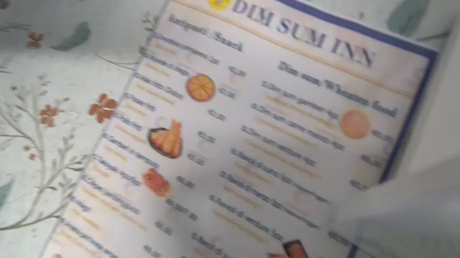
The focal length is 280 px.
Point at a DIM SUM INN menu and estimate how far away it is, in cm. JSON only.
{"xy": [255, 125], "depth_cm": 14.6}
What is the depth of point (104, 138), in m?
0.160
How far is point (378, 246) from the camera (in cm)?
11.8
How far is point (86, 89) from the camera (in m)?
0.168
